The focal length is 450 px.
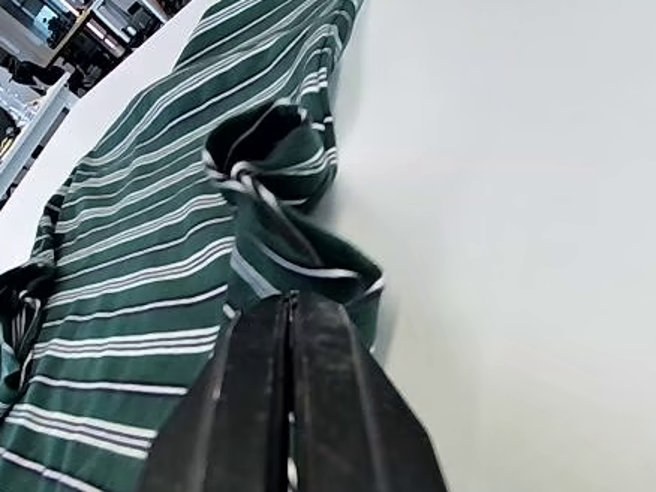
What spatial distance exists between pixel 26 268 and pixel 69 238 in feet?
0.116

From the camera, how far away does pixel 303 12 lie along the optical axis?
29.2 cm

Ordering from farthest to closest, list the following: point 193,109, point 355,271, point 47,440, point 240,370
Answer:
1. point 193,109
2. point 47,440
3. point 355,271
4. point 240,370

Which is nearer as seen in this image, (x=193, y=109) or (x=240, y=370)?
(x=240, y=370)

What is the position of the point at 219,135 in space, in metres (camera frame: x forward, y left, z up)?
(0.184, 0.044, 0.045)

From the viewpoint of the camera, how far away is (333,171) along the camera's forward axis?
0.571ft

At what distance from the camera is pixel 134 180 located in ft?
1.015

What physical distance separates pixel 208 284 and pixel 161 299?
3.4cm

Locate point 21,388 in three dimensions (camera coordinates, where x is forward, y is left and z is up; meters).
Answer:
(0.250, 0.174, -0.081)

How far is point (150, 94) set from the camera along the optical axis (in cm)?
39.1

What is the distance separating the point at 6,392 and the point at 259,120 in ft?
0.722

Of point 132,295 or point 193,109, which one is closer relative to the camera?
point 132,295

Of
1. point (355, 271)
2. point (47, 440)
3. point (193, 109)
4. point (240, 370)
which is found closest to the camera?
point (240, 370)

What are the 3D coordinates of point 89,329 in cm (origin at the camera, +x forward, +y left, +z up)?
(23.6, 12.7, -4.5)

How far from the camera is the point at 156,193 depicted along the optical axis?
0.879ft

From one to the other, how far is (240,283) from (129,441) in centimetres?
7.6

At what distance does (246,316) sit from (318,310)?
0.53 inches

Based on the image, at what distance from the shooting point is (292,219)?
5.24 inches

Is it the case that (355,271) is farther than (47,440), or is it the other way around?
(47,440)

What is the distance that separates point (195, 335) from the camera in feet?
0.552

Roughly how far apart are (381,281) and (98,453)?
5.31 inches

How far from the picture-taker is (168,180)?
0.268m

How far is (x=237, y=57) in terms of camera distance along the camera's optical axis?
0.317 metres
